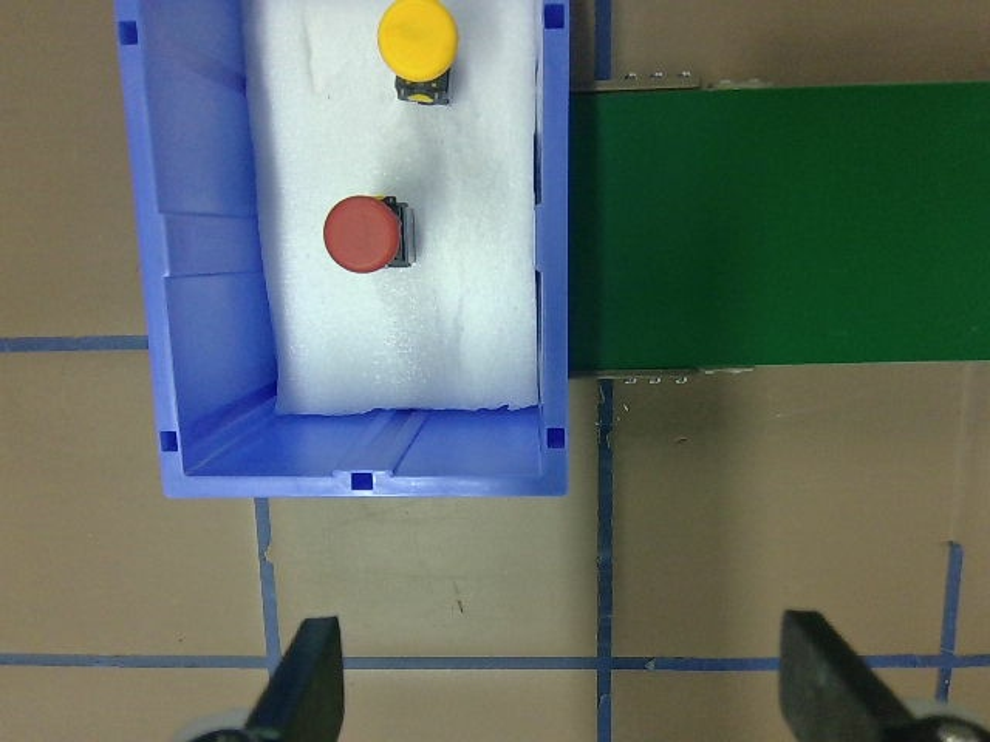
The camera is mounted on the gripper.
Input: Sweeping a ruler's edge top-to-bottom across the picture, which object does it meet first, the white foam or the yellow button at pixel (418, 30)?
Output: the yellow button
Input: Rejecting the object shown higher in the frame, which of the white foam or the yellow button at pixel (418, 30) would be chosen?
Output: the white foam
